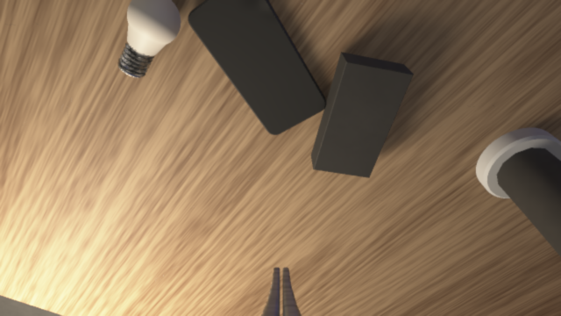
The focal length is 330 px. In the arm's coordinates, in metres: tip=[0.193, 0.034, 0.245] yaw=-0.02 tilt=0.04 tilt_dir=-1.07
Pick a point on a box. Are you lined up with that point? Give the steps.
Box: at (358, 114)
Going straight down, the gripper lands at: (276, 55)
Error right in the picture ≈ 0.081 m
Error up in the picture ≈ -0.052 m
Picture right, in the arm's axes = (cos(yaw), sin(yaw)) = (cos(-0.02), sin(-0.02)) = (1.000, -0.020)
Picture up, in the arm's axes = (-sin(yaw), cos(yaw)) = (0.020, 1.000)
Move = error right × picture right + error up × picture up = 0.081 × (1.000, -0.020) + (-0.052) × (0.020, 1.000) = (0.080, -0.054) m
New position = tip + move = (0.193, 0.034) + (0.080, -0.054) = (0.273, -0.020) m
Distance to move = √(0.080² + (-0.054)²) = 0.097 m
Lined up (within 0.02 m)? 0.097 ≥ 0.02, so no
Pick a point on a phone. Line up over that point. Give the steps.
Phone: at (259, 61)
Going straight down, the gripper lands at: (276, 55)
Error right in the picture ≈ -0.017 m
Error up in the picture ≈ -0.005 m
Picture right, in the arm's axes = (cos(yaw), sin(yaw)) = (cos(-0.02), sin(-0.02)) = (1.000, -0.020)
Picture up, in the arm's axes = (-sin(yaw), cos(yaw)) = (0.020, 1.000)
Move = error right × picture right + error up × picture up = -0.017 × (1.000, -0.020) + (-0.005) × (0.020, 1.000) = (-0.017, -0.005) m
New position = tip + move = (0.193, 0.034) + (-0.017, -0.005) = (0.176, 0.029) m
Distance to move = √((-0.017)² + (-0.005)²) = 0.018 m
Lined up before the move (within 0.02 m)? 0.018 < 0.02, so yes
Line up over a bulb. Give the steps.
Bulb: at (147, 33)
Going straight down, the gripper lands at: (276, 55)
Error right in the picture ≈ -0.106 m
Error up in the picture ≈ 0.029 m
Picture right, in the arm's axes = (cos(yaw), sin(yaw)) = (cos(-0.02), sin(-0.02)) = (1.000, -0.020)
Picture up, in the arm's axes = (-sin(yaw), cos(yaw)) = (0.020, 1.000)
Move = error right × picture right + error up × picture up = -0.106 × (1.000, -0.020) + 0.029 × (0.020, 1.000) = (-0.105, 0.031) m
New position = tip + move = (0.193, 0.034) + (-0.105, 0.031) = (0.088, 0.065) m
Distance to move = √((-0.105)² + 0.031²) = 0.109 m
Lined up before the move (within 0.02 m)? 0.109 ≥ 0.02, so no
